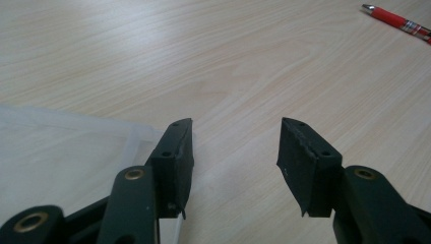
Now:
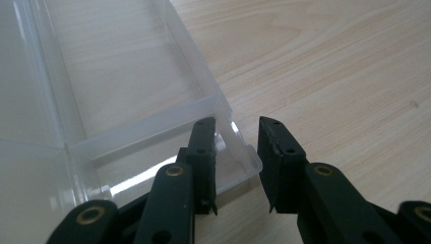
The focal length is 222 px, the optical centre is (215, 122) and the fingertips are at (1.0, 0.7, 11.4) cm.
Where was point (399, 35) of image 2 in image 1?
[314, 82]
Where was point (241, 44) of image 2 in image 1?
[174, 114]
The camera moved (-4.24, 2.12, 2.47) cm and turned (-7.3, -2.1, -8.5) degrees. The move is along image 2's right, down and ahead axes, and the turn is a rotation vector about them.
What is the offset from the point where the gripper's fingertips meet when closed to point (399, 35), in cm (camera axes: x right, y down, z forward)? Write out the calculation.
Match in image 1: (314, 82)
Lens distortion: small
With the camera's turn undone = (314, 82) rotated by (7.3, 2.1, 8.5) degrees = (334, 68)
Disparity in x = 334 - 399 = -65 px
Pixels from centre = 334 - 215 = 119 px
Depth = (focal length * move right - pixels from centre * move ahead) / disparity = (222 * (-4.24) - 119 * 2.47) / (-65) = (-941.28 - 293.93) / (-65) = -1235.21 / (-65) = 19.0 cm
Right of the camera ~ 16.0 cm
Down from the camera ~ -7.6 cm
From the fingertips = (right, down, depth) - fingertips = (16.0, -7.6, 19.0) - (1.0, 0.7, 11.4) = (15.0, -8.3, 7.6) cm
Between the fingers? no
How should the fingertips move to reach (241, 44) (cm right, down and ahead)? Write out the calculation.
Match in image 1: (174, 114)
Lens distortion: small
With the camera's turn undone = (174, 114) rotated by (7.3, 2.1, 8.5) degrees = (186, 80)
Disparity in x = 186 - 241 = -55 px
Pixels from centre = 186 - 215 = -29 px
Depth = (focal length * move right - pixels from centre * move ahead) / disparity = (222 * (-4.24) - (-29) * 2.47) / (-55) = (-941.28 - (-71.63)) / (-55) = -869.65 / (-55) = 15.8 cm
Right of the camera = (x - centre x) * depth / focal length = (241 - 215) * 15.8 / 222 = 1.9 cm
Down from the camera = (y - centre y) * depth / focal length = (44 - 122) * 15.8 / 222 = -5.6 cm
From the fingertips = (right, down, depth) - fingertips = (1.9, -5.6, 15.8) - (1.0, 0.7, 11.4) = (0.9, -6.3, 4.4) cm
Between the fingers? no
